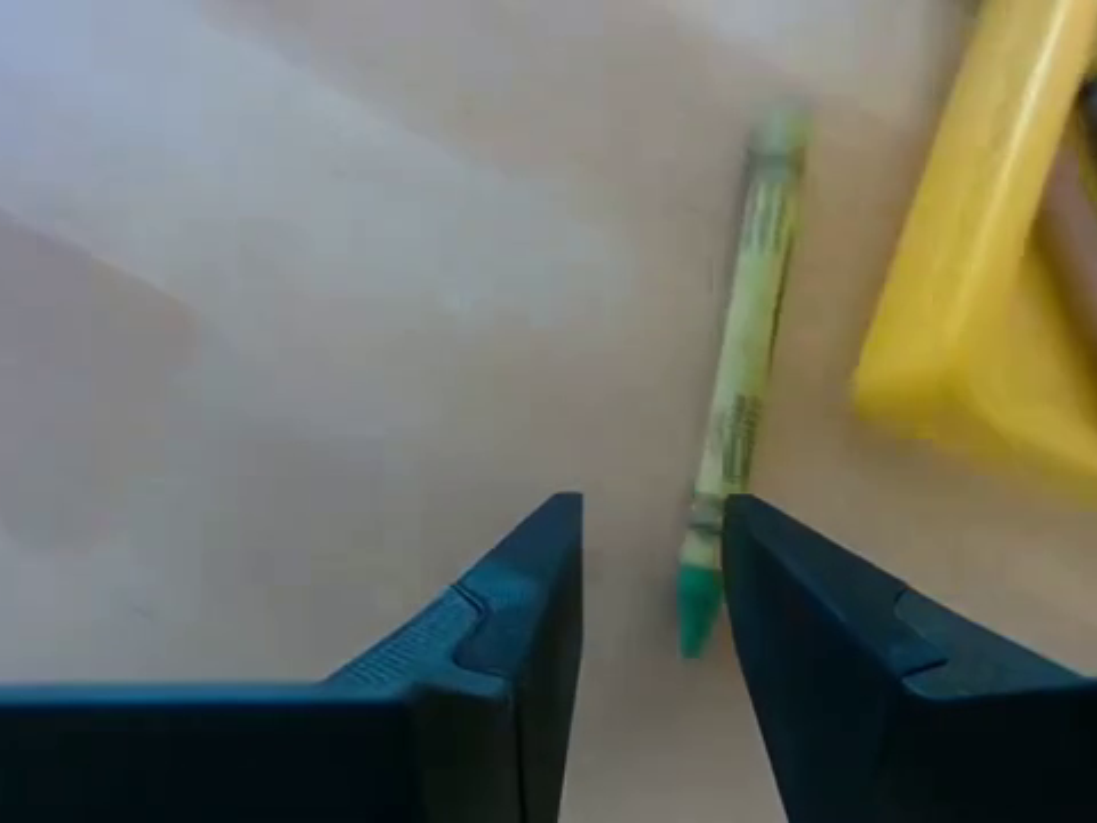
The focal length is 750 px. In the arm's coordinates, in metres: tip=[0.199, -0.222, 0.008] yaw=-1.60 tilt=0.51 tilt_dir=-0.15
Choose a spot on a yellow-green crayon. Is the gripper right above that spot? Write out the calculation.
Yellow-green crayon: at (741, 392)
Where the gripper would land: (658, 534)
Error right in the image ≈ 0.014 m
Error up in the image ≈ 0.024 m
Image right, in the arm's axes = (cos(yaw), sin(yaw)) = (cos(-1.60), sin(-1.60)) = (-0.029, -1.000)
Image up, in the arm's axes = (-sin(yaw), cos(yaw)) = (1.000, -0.029)
Move = error right × image right + error up × image up = 0.014 × (-0.029, -1.000) + 0.024 × (1.000, -0.029) = (0.024, -0.015) m
Goal = tip + move = (0.199, -0.222) + (0.024, -0.015) = (0.223, -0.237) m
Length of the move = √(0.024² + (-0.015)²) = 0.028 m
Lined up (within 0.02 m)? 0.028 ≥ 0.02, so no
